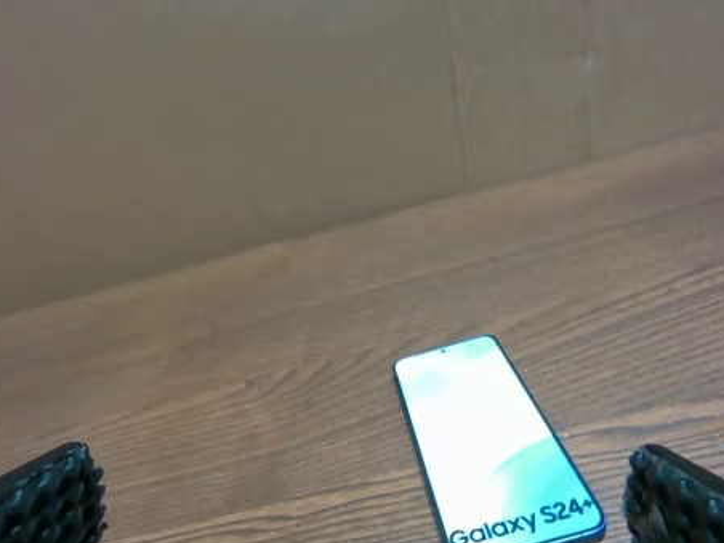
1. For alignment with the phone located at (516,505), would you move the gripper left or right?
Right
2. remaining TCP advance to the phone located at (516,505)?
Around 111 millimeters
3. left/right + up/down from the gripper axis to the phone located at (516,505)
Right: 83 millimeters, then down: 135 millimeters
